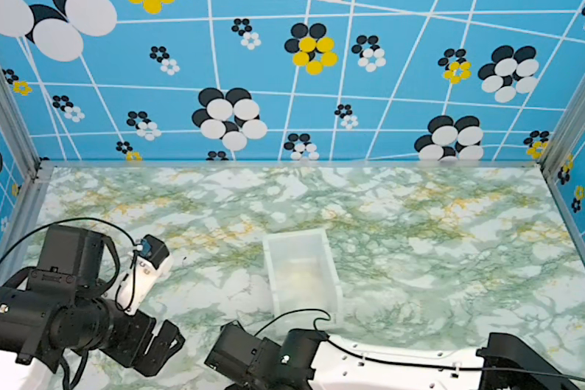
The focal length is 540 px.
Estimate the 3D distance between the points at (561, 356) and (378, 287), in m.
0.328
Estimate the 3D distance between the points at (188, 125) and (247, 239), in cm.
29.5
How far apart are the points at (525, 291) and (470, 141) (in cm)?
36.9
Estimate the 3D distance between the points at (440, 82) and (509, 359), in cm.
75.5
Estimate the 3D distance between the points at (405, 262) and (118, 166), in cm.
66.4
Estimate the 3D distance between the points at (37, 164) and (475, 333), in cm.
99.3
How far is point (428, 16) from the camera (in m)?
0.997
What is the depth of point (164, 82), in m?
1.102
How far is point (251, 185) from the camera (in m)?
1.191
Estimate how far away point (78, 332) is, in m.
0.527
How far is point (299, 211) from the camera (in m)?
1.144
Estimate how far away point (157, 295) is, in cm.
101.6
